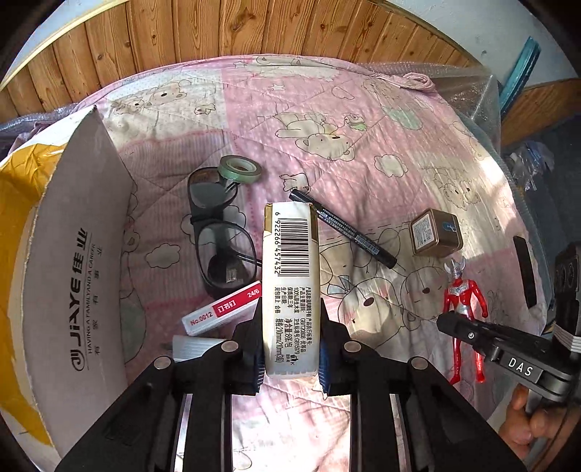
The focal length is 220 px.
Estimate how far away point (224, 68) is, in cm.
32.8
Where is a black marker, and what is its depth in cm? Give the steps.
Position in the image: (378, 253)
Endpoints: (291, 191), (395, 264)
Size in pixels = √((395 − 291)² + (264 − 191)²) = 127 px
Physical size ≈ 13.6 cm
Depth = focal length × physical size / size in pixels = 220 × 13.6 / 127 = 23.6 cm
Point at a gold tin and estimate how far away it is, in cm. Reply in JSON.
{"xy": [436, 236], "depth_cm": 20.8}
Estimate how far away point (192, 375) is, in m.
0.065
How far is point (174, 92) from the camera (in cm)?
28.7
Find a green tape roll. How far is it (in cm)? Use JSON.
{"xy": [239, 169], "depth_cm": 22.4}
